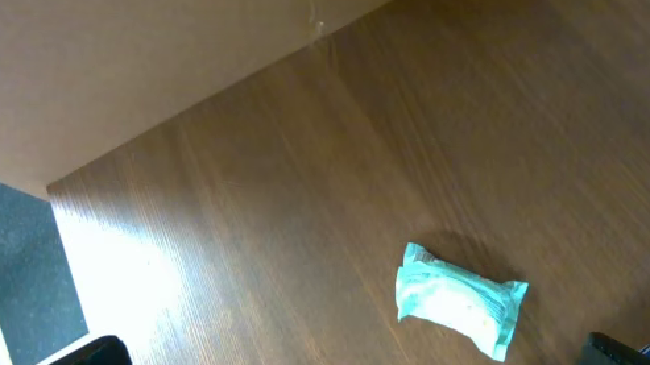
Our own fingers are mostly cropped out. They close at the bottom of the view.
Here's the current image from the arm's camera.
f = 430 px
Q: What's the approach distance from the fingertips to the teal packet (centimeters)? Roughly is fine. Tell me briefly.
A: 24 centimetres or so.
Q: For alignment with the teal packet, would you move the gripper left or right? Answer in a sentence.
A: The answer is right.
